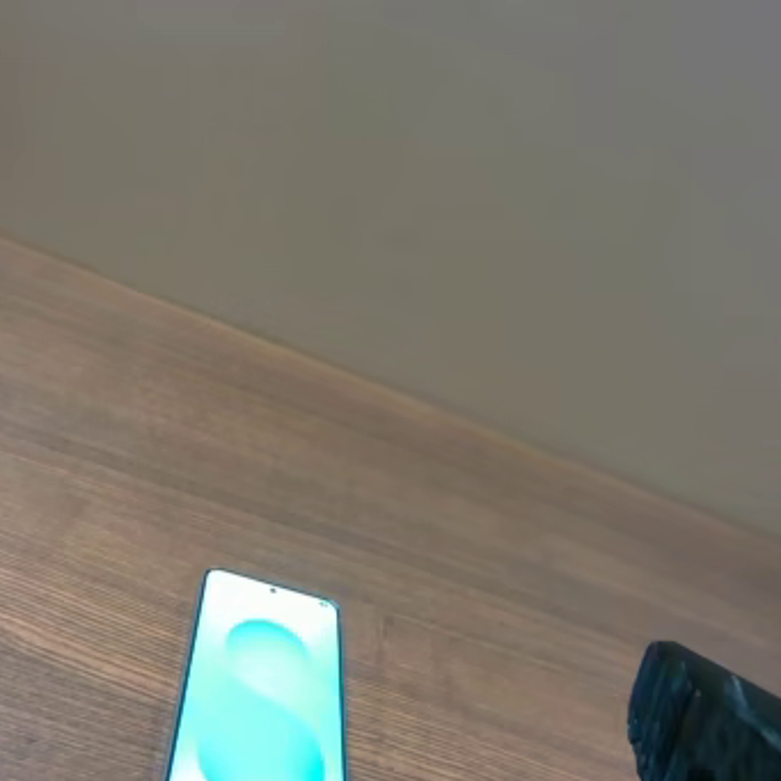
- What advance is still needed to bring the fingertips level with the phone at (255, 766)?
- About 5 in
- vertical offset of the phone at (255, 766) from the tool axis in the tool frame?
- Down by 7 in
